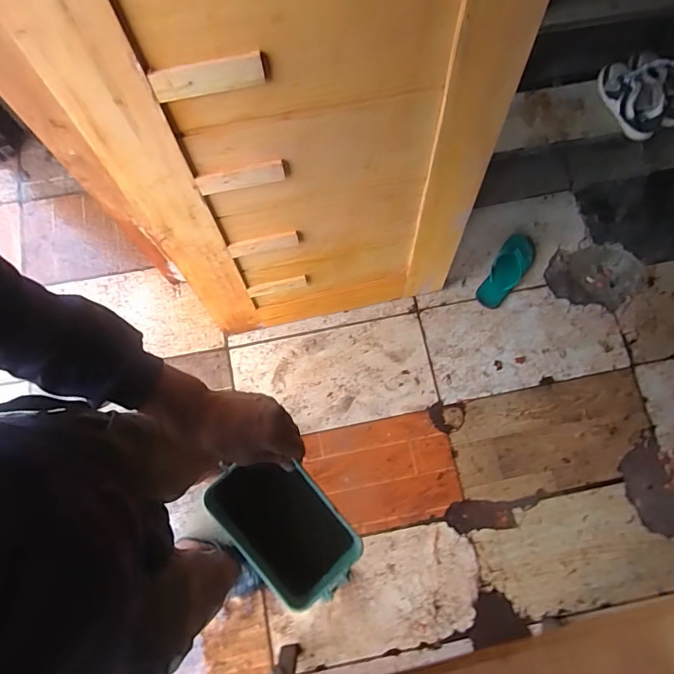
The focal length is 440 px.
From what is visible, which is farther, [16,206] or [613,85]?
[16,206]

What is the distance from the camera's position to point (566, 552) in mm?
1248

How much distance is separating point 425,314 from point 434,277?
0.423 ft

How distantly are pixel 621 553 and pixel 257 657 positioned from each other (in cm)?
104.5

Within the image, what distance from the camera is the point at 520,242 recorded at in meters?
1.395

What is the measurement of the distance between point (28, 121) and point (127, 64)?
1.089ft

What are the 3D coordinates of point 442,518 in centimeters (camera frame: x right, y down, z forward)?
(30.2, 52.1, 127.0)

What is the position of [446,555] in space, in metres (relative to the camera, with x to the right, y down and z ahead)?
(0.310, 0.617, 1.255)

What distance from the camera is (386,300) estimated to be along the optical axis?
138.5 centimetres

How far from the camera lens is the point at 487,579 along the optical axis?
123.4 cm

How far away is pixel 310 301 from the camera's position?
129.2cm

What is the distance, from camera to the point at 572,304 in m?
1.393

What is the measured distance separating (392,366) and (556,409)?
50.4 centimetres

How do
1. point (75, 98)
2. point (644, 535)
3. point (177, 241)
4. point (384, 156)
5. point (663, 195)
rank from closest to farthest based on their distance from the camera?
point (75, 98) < point (384, 156) < point (177, 241) < point (644, 535) < point (663, 195)

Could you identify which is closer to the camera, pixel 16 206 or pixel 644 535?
pixel 644 535

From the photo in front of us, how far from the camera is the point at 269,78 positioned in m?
0.644

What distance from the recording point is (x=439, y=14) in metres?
0.615

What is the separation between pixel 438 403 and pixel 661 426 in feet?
2.136

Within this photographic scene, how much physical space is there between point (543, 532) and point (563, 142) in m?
1.110

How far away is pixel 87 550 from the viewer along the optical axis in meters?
0.366

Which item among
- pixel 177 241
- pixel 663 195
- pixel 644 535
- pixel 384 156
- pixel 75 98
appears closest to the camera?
pixel 75 98

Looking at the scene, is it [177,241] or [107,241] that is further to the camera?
[107,241]

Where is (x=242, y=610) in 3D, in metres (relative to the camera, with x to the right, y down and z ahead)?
(-0.261, 0.753, 1.222)
